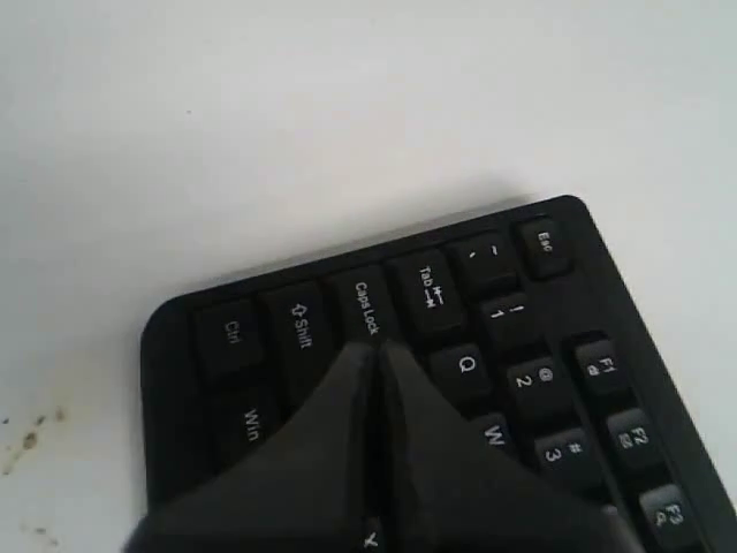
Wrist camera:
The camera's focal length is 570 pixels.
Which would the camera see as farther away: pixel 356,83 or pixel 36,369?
pixel 356,83
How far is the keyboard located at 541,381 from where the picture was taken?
~15.4 cm
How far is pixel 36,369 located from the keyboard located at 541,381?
~14.4 cm
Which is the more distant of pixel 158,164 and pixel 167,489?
pixel 158,164
